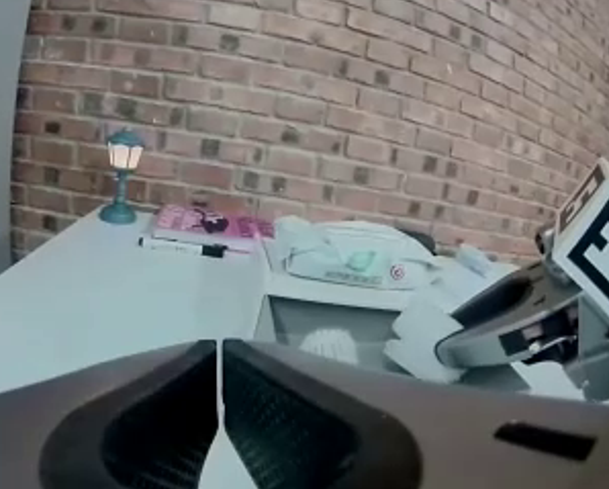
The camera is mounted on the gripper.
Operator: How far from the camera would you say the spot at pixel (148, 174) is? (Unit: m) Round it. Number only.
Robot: 0.59
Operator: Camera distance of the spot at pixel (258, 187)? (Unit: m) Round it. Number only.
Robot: 0.68
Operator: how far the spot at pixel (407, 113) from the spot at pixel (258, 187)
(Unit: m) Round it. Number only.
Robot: 0.41
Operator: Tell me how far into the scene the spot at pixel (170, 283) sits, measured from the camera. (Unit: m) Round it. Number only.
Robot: 0.39
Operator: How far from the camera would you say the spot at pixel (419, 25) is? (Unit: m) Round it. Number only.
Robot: 0.66
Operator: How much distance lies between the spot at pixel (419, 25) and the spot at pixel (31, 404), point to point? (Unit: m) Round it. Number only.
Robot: 0.91
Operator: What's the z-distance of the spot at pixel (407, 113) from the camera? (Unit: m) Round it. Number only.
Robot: 0.73
